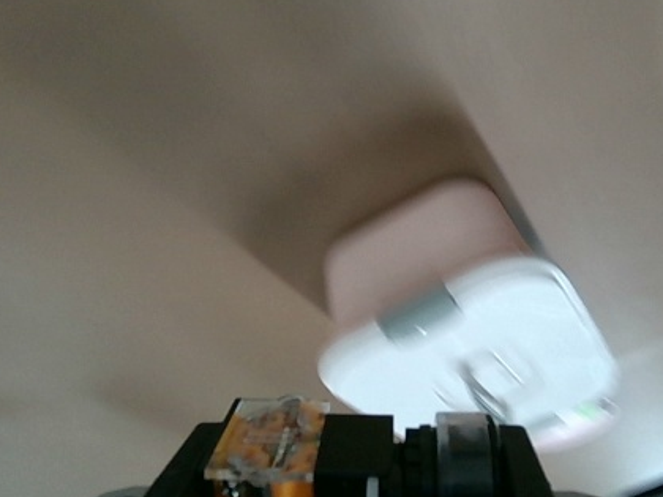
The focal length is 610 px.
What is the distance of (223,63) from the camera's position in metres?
0.475

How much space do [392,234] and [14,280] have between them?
1.175 ft

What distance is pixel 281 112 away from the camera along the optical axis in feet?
1.689

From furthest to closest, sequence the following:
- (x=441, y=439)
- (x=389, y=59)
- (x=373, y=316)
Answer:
(x=373, y=316)
(x=389, y=59)
(x=441, y=439)

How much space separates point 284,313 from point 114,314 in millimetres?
179

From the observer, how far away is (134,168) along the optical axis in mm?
534

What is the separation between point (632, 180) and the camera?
2.109 feet

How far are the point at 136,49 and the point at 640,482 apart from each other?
154.9cm

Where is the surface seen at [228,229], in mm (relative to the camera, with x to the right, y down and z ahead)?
(-98, -18, 604)

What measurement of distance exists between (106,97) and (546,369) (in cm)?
47.5

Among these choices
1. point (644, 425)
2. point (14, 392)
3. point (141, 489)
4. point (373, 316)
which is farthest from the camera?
point (644, 425)

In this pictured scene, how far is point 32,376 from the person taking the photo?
720mm

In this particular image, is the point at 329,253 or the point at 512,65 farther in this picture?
the point at 329,253

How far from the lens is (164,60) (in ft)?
1.531

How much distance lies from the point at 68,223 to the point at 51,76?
149 millimetres

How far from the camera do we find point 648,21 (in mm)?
498

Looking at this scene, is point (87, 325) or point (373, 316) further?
point (87, 325)

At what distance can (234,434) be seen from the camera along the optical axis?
14.4cm

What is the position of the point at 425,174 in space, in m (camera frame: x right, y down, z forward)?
(0.092, -0.072, 0.588)

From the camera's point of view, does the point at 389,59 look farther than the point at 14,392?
No

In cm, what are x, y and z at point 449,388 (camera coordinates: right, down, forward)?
(11.6, 13.8, 59.5)

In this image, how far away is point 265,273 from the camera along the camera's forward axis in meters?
0.659

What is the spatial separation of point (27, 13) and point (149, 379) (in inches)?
18.14
